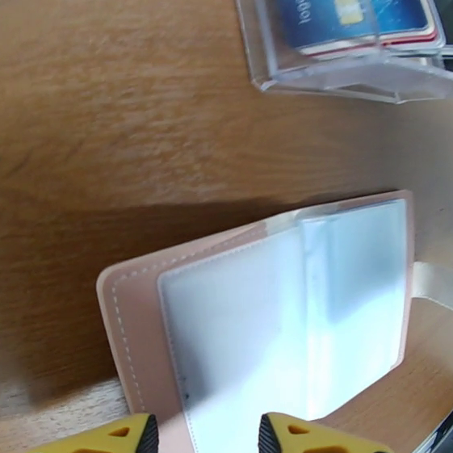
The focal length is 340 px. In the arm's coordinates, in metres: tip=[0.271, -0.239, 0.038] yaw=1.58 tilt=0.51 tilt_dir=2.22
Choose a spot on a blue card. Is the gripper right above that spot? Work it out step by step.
Blue card: at (312, 23)
Going straight down, the gripper lands at: (189, 380)
Gap right in the image ~ 0.038 m
Gap up in the image ~ 0.125 m
Image right, in the arm's axes = (cos(yaw), sin(yaw)) = (cos(1.58), sin(1.58)) = (-0.009, 1.000)
Image up, in the arm's axes = (-sin(yaw), cos(yaw)) = (-1.000, -0.009)
Move = gap right * image right + gap up * image up = 0.038 * (-0.009, 1.000) + 0.125 * (-1.000, -0.009) = (-0.125, 0.037) m
New position = tip + move = (0.271, -0.239) + (-0.125, 0.037) = (0.146, -0.202) m
Distance to move = sqrt((-0.125)**2 + 0.037**2) = 0.130 m
Lined up (within 0.02 m)? 0.130 >= 0.02, so no
